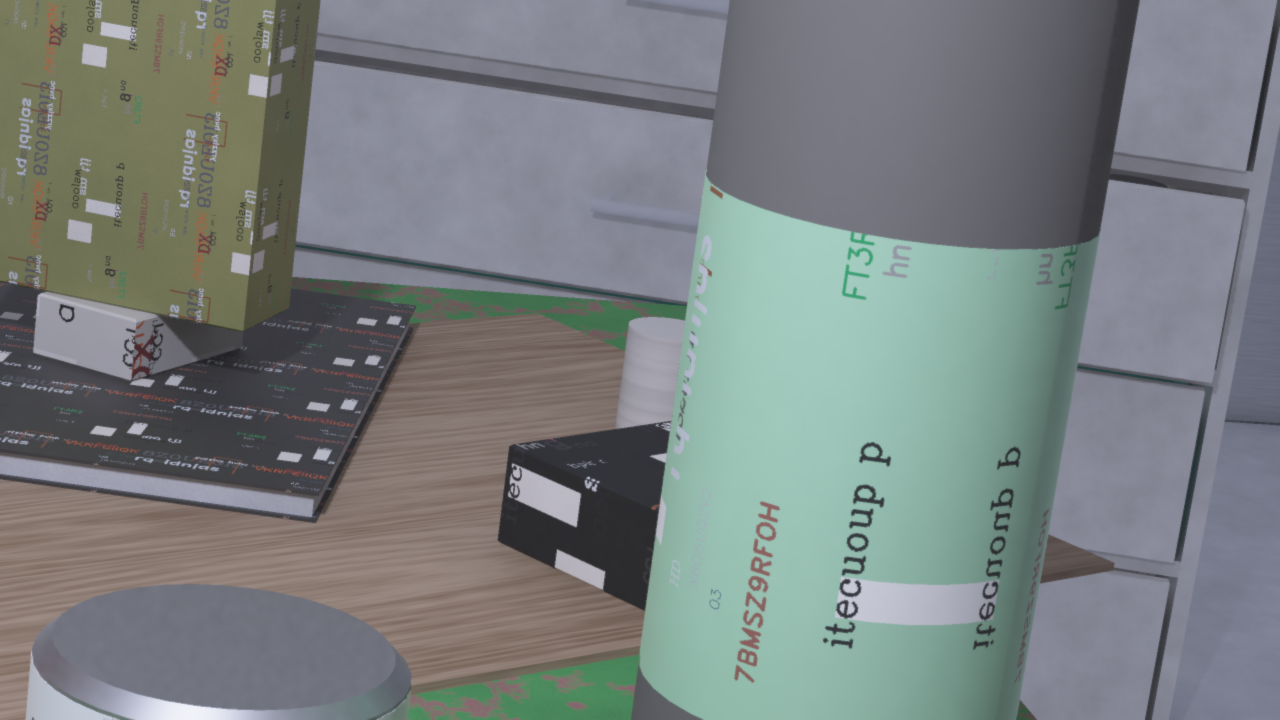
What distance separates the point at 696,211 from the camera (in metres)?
2.395

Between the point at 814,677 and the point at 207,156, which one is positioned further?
the point at 207,156

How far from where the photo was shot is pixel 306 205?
7.981 ft

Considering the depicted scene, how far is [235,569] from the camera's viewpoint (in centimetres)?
83.7

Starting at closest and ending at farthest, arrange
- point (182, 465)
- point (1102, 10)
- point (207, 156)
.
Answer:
1. point (1102, 10)
2. point (182, 465)
3. point (207, 156)

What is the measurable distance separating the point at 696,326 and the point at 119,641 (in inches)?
5.76

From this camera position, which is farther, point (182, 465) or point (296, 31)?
point (296, 31)

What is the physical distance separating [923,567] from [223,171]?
0.368 meters

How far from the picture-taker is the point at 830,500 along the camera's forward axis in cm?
64.8

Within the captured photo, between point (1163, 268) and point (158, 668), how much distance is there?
69.94 inches

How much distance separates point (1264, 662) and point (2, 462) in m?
2.072

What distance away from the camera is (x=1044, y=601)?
2479 millimetres

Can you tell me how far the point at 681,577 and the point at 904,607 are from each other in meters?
0.052

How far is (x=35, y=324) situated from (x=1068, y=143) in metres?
0.478

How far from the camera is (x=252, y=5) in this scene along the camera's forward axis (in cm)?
93.5

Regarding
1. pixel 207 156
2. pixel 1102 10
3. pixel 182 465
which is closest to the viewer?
pixel 1102 10

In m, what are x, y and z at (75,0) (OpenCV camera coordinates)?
(-0.176, -0.112, 0.952)

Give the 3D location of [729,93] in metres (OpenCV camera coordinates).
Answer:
(0.019, -0.057, 0.656)

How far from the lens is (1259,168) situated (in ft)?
7.825

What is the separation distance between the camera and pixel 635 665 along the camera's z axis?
813 mm

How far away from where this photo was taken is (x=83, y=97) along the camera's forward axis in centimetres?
95.8

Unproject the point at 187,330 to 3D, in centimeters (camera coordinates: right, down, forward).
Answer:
(-14.6, -1.0, 98.6)

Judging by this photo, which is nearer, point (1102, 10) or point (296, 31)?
point (1102, 10)
